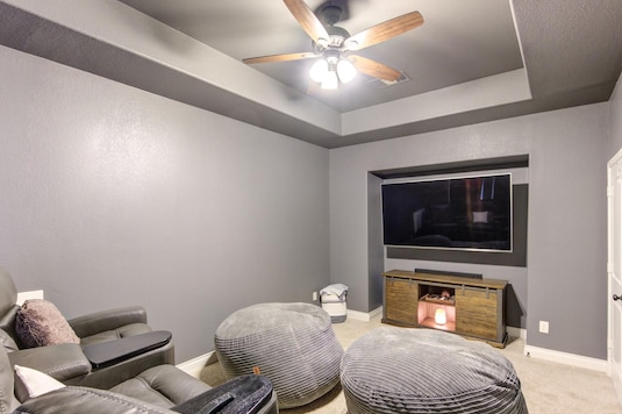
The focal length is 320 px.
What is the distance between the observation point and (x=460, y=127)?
12.8ft

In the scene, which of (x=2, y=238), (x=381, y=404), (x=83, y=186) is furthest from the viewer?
(x=83, y=186)

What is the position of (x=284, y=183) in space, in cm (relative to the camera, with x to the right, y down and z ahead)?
(-34, -29, 404)

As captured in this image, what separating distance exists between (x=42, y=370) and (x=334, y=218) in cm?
384

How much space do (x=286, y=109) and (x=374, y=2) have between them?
4.62 feet

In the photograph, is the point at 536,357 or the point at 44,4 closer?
the point at 44,4

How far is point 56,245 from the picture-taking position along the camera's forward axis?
7.19 feet

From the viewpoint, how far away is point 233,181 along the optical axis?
342 cm

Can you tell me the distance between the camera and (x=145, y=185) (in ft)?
8.85

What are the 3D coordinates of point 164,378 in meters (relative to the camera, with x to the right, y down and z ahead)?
(-0.81, 0.95, 1.71)

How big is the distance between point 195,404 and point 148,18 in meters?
2.42

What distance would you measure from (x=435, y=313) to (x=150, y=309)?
10.7 ft

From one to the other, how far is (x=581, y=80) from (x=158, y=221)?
11.9 ft

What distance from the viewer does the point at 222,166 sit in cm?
333

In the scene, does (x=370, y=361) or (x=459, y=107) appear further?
(x=459, y=107)

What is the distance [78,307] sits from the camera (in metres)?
2.27

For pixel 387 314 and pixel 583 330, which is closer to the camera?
pixel 583 330

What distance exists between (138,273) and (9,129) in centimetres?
131

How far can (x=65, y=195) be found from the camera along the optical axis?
225 centimetres

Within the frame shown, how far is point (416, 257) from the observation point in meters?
4.57

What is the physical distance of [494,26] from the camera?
8.03ft

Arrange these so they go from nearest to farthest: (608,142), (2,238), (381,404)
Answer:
1. (381,404)
2. (2,238)
3. (608,142)

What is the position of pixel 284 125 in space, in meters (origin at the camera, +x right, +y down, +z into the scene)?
(-0.31, -0.93, 3.72)
